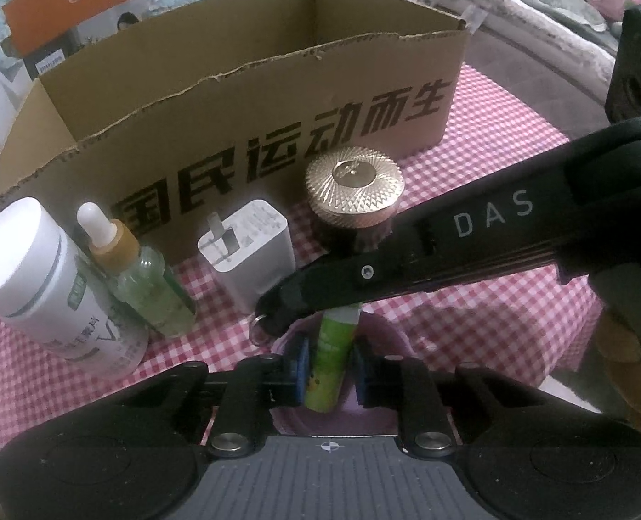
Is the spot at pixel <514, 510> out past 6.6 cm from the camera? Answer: no
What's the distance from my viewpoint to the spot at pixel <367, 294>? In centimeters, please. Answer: 12.0 cm
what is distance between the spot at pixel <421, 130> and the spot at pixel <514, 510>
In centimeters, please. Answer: 25.1 cm
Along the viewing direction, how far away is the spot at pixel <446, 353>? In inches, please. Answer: 6.8 in
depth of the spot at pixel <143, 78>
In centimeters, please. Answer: 28.0 cm
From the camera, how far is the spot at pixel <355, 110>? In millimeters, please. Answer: 195 mm
